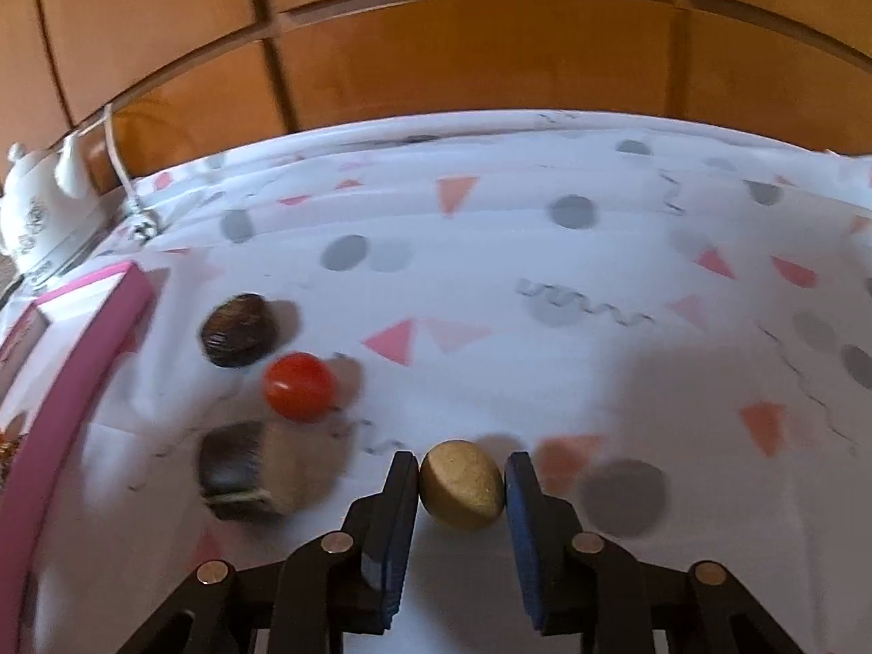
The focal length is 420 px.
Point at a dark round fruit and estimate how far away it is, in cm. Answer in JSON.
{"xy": [237, 330], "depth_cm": 17.9}
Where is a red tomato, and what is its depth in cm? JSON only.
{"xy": [299, 387], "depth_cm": 15.3}
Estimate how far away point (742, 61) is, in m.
0.25
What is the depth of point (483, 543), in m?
0.12
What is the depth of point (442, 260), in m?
0.23
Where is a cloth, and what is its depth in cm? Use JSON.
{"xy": [604, 259], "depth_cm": 21.2}
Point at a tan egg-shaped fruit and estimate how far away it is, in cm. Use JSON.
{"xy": [462, 492], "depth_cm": 10.7}
